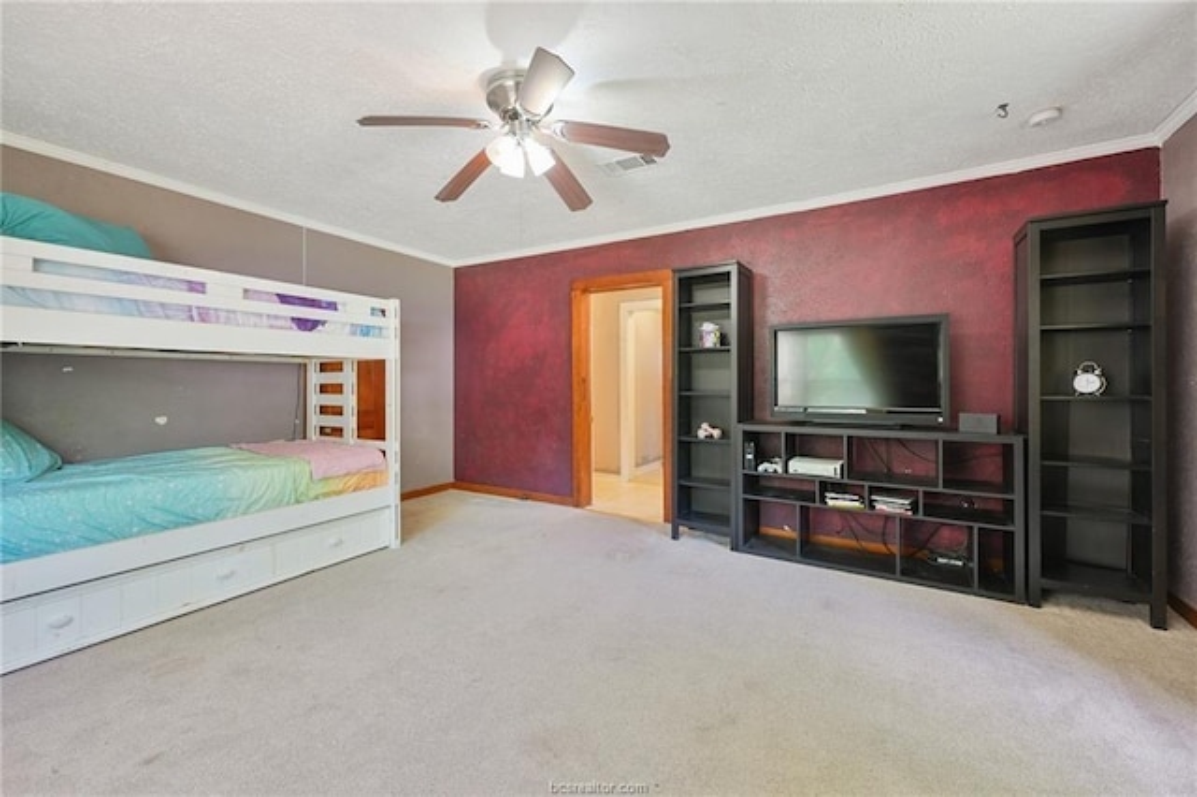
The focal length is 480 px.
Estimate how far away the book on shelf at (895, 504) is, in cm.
286.1
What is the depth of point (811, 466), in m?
3.076
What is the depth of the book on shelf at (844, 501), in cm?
299.7
